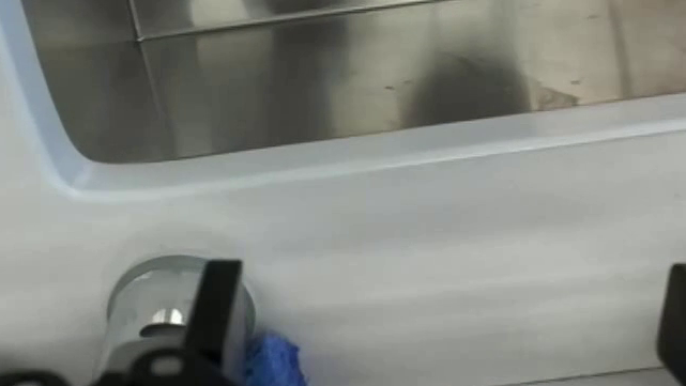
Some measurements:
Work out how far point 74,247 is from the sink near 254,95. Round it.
9cm
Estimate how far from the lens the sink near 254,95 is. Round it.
29cm
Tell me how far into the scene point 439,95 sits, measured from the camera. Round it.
27cm
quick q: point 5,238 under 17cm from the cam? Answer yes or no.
no
